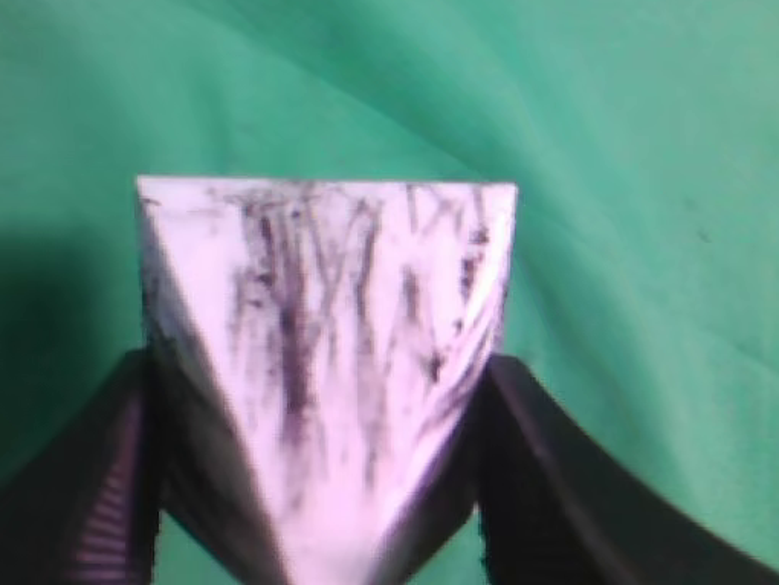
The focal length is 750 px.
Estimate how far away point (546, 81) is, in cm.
25.7
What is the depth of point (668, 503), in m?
0.08
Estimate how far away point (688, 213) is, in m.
0.27
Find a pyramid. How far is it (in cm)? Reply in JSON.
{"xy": [326, 316], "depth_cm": 10.2}
